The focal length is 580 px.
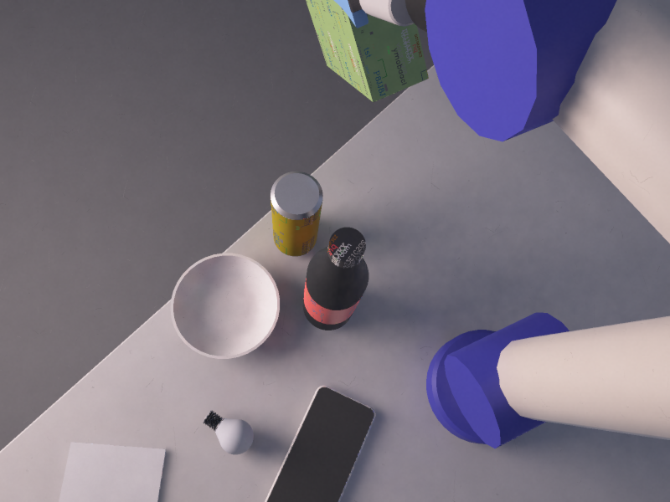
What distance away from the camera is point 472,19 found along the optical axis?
0.27 metres

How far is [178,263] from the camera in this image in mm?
1332

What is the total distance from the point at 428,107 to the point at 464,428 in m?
0.42

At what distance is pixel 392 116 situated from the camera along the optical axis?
77.0cm

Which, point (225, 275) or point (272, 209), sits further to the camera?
point (225, 275)

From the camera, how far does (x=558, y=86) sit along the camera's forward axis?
0.26 m

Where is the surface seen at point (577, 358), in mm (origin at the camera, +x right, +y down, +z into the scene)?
(163, 72, 388)

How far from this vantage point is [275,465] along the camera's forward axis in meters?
0.63

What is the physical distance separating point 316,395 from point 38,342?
87.1 centimetres

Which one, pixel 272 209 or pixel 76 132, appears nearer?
pixel 272 209

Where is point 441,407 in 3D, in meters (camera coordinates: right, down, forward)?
(0.116, 0.170, 0.626)

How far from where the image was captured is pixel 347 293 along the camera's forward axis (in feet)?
1.74

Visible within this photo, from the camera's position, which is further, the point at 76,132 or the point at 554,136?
the point at 76,132

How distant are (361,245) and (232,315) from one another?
10.17 inches

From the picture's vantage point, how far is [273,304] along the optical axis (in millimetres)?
660

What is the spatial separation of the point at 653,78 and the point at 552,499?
544mm

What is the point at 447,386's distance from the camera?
63.3 centimetres
